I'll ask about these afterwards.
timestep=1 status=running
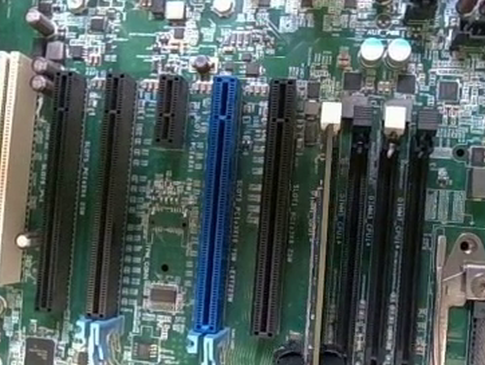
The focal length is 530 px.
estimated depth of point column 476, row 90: 18 centimetres.
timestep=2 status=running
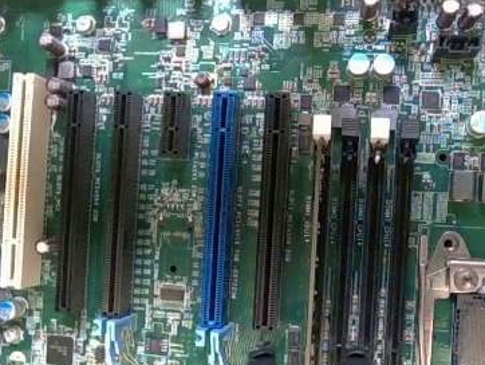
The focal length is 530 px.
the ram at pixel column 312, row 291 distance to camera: 20 centimetres.
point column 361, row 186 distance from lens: 20 centimetres.
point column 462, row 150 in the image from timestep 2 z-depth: 19 centimetres.
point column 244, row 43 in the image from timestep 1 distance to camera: 20 centimetres.
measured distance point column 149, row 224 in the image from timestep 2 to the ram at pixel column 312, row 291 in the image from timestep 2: 7 centimetres.
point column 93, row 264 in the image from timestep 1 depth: 19 centimetres.
